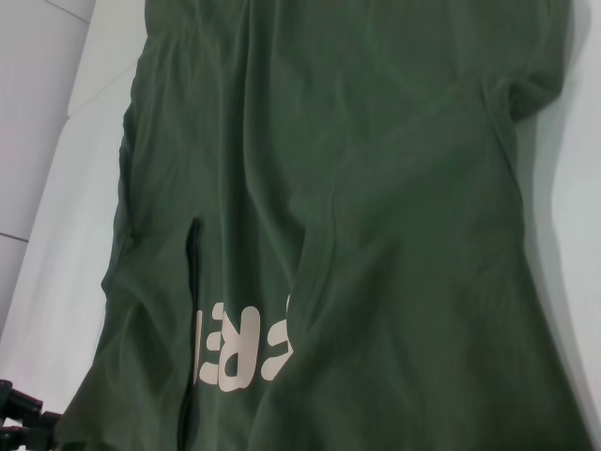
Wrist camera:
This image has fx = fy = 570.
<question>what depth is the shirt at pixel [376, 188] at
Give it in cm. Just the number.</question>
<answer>30.1</answer>
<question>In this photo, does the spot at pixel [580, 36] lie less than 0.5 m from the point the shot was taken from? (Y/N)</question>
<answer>Y</answer>
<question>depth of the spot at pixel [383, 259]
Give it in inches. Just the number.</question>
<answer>11.0</answer>
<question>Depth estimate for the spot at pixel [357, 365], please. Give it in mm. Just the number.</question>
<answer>267</answer>
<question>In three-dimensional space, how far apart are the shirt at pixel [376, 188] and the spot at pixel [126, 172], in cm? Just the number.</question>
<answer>35.5</answer>
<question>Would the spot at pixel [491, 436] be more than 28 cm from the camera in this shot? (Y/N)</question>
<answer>N</answer>
